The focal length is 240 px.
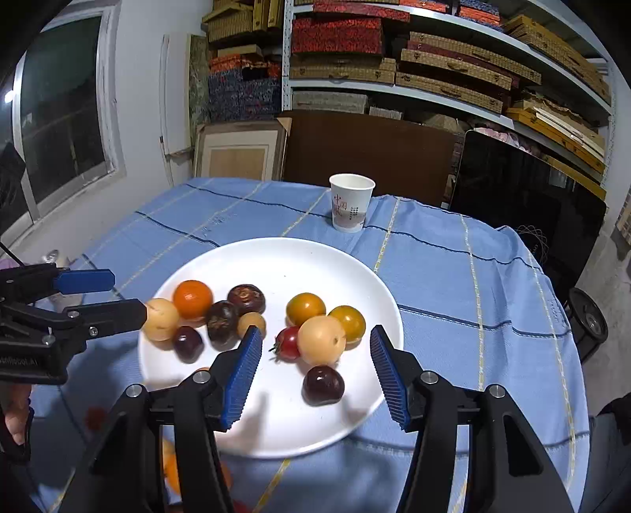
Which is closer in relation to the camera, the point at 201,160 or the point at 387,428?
the point at 387,428

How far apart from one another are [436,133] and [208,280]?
1129mm

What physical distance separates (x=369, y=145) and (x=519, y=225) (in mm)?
845

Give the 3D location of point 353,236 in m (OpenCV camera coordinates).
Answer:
(0.061, -0.053, 0.395)

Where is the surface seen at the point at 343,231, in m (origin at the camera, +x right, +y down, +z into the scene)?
(0.044, -0.063, 0.405)

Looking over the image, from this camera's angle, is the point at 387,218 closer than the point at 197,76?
Yes

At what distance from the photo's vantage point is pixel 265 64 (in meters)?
1.237

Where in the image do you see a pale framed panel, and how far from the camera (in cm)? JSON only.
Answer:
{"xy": [241, 154], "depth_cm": 121.6}

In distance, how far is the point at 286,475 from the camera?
0.449 feet

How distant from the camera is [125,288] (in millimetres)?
275

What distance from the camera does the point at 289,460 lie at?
147mm

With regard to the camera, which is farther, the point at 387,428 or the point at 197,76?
the point at 197,76

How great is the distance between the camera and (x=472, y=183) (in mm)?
894

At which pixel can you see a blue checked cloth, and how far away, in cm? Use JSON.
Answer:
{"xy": [454, 276], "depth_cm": 32.4}

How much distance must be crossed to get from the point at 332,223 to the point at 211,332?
291mm

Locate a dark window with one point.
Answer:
(59,111)

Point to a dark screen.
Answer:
[525,197]

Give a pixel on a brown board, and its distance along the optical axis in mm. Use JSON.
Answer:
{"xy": [367, 150], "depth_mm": 1064}

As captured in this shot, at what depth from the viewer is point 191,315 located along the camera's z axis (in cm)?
21.9

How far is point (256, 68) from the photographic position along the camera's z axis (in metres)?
1.156

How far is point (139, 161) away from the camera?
1012 mm

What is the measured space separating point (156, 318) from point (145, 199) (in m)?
1.386
